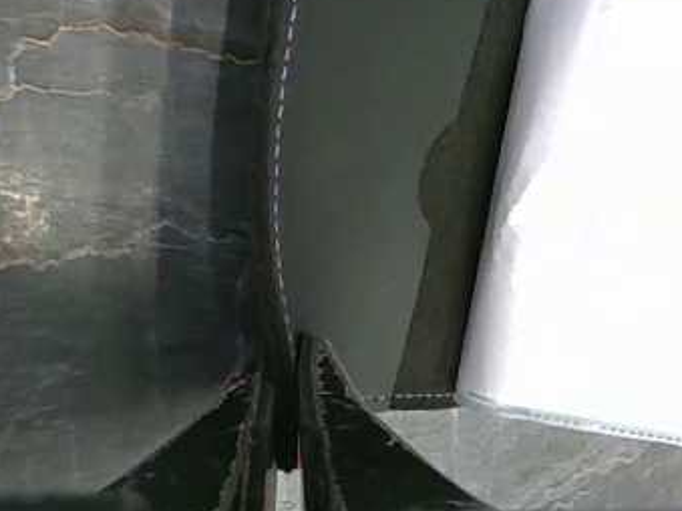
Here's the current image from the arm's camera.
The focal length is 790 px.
What depth does the camera see the point at x=107, y=17 at, in centimetres? A rough figure will do. Just the number. Answer: 12
What's the distance between the point at x=234, y=127 and the point at x=596, y=174, in centimetres? A rough figure will do. Just the number. Answer: 7
Estimate the distance that separates the point at x=129, y=17 and the point at x=389, y=180. Answer in centimetres. A rough figure will do. Just the number. Answer: 6
